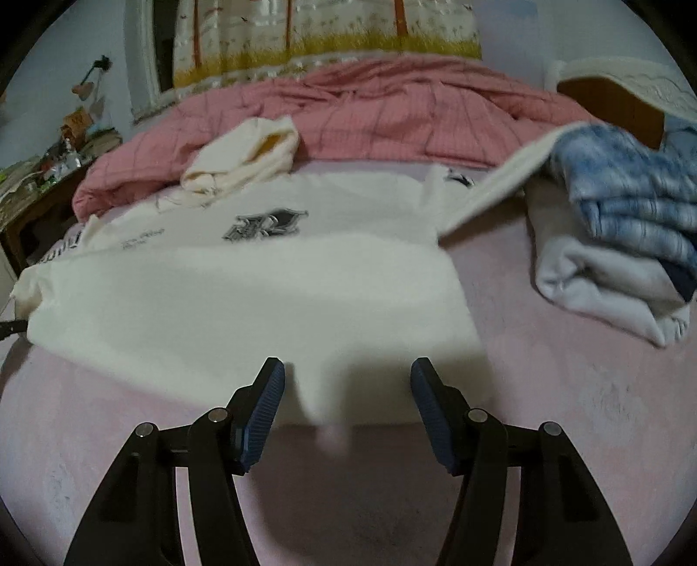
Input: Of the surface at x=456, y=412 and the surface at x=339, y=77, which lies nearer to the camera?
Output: the surface at x=456, y=412
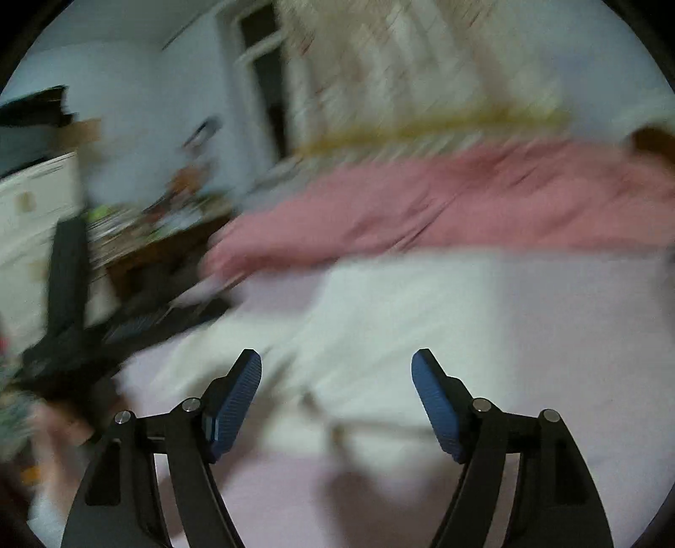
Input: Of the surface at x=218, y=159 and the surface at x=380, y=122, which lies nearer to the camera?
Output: the surface at x=380, y=122
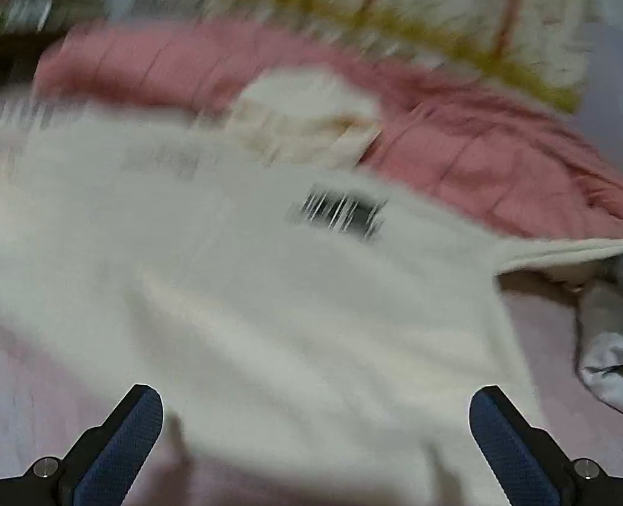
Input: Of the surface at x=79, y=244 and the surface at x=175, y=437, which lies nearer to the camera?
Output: the surface at x=175, y=437
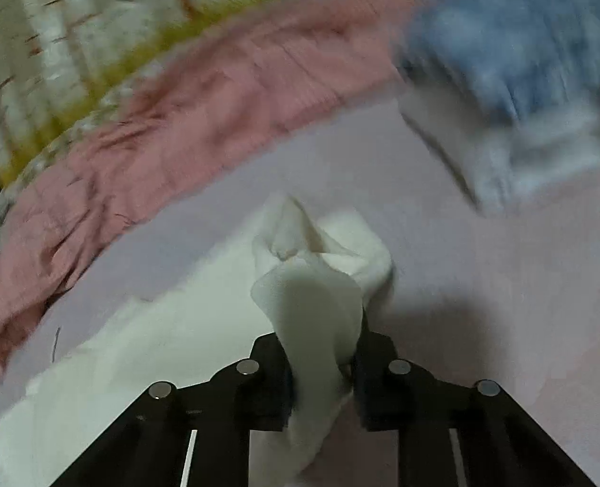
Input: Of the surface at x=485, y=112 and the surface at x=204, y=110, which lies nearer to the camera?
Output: the surface at x=485, y=112
